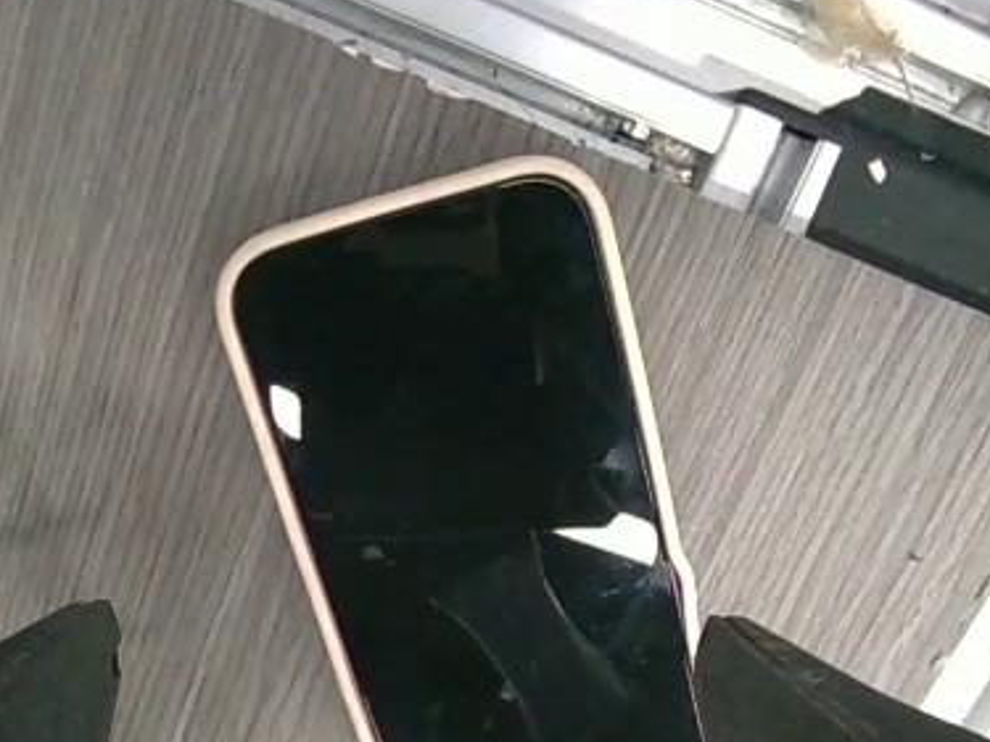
1. So is the phone at (468, 513) left of the fingers, or right of them? Tell me briefly.
right
2. please estimate depth for the phone at (468, 513)
Answer in a sentence.
The phone at (468, 513) sits about 209 mm away.
